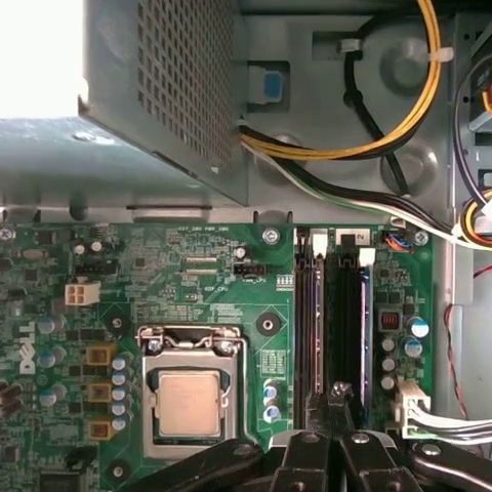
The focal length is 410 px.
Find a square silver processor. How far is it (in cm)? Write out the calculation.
Position in the image: (188, 412)
Endpoints: (188, 370), (188, 437)
Size in the image = 437 − 370 = 67 px
Real size ≈ 3.3 cm
Depth = focal length × real size ÷ size in the image = 410 × 3.3 ÷ 67 = 20.2 cm
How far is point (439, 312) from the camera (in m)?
0.206
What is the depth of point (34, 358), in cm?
20.2
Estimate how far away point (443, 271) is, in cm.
20.6
